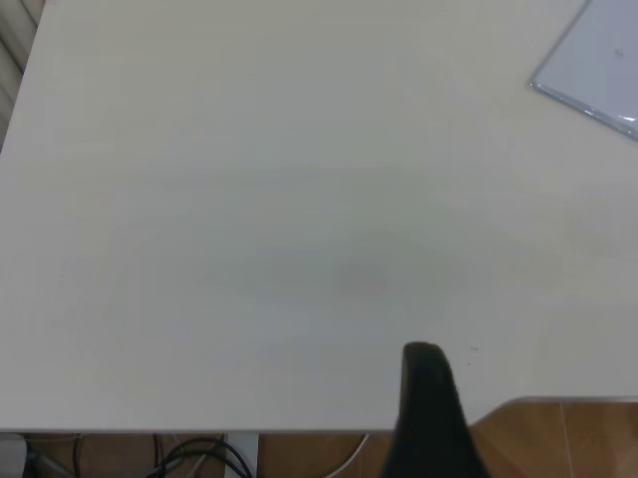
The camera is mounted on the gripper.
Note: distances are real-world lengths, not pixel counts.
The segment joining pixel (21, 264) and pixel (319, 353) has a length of 25.8 cm.
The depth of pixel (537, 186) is 52.7 cm.
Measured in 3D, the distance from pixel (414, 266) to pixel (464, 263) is 4.1 cm.
